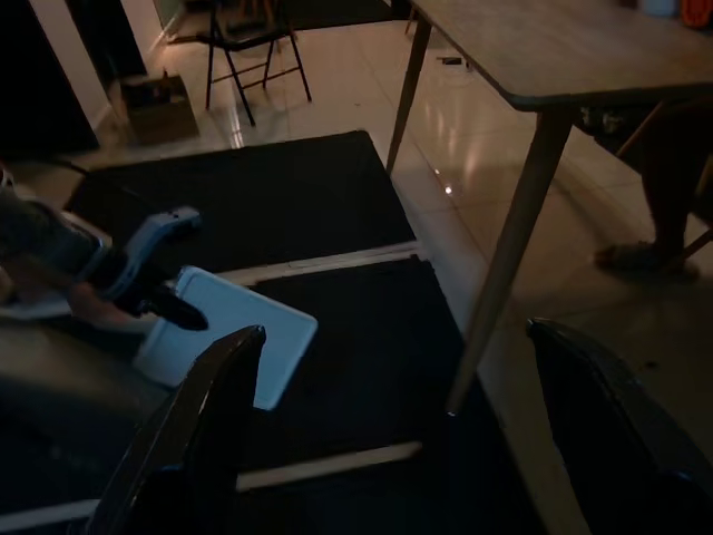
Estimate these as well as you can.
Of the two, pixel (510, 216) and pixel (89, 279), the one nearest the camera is pixel (89, 279).
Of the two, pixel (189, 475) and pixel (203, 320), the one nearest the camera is pixel (189, 475).
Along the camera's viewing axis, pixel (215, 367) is 8.6 centimeters out.
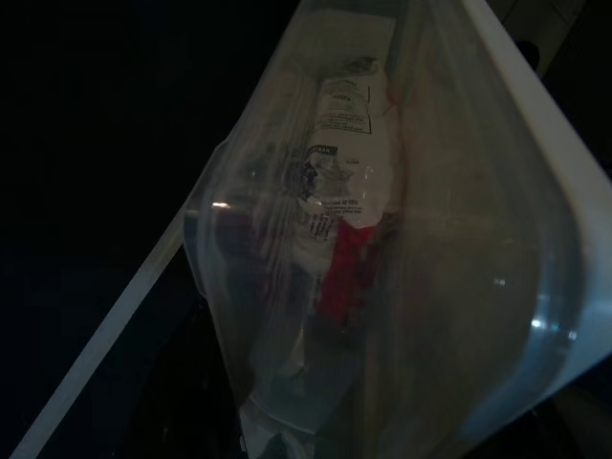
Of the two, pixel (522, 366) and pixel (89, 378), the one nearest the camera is pixel (522, 366).
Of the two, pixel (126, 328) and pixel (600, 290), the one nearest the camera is pixel (600, 290).
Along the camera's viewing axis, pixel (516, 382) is 10.1 centimeters out.
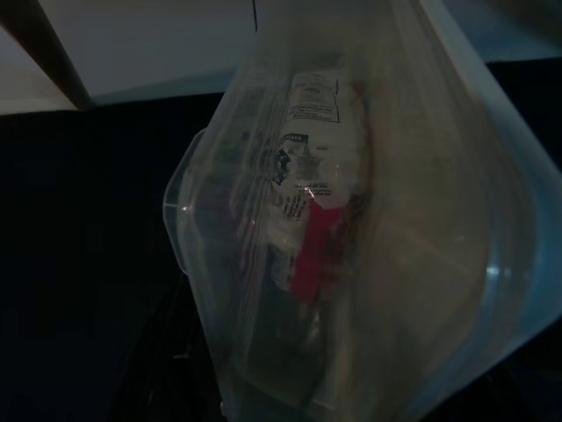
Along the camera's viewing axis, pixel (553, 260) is 9.1 centimeters out.
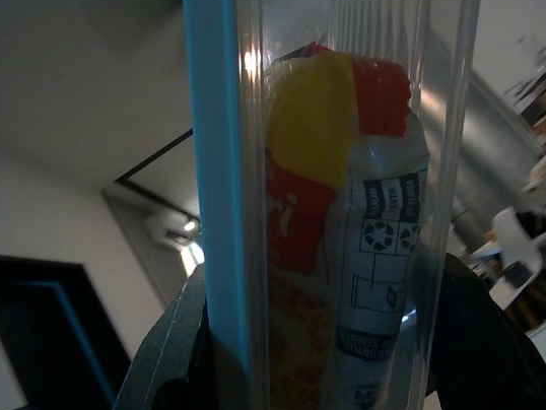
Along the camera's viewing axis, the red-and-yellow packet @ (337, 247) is 7.5 centimeters out.
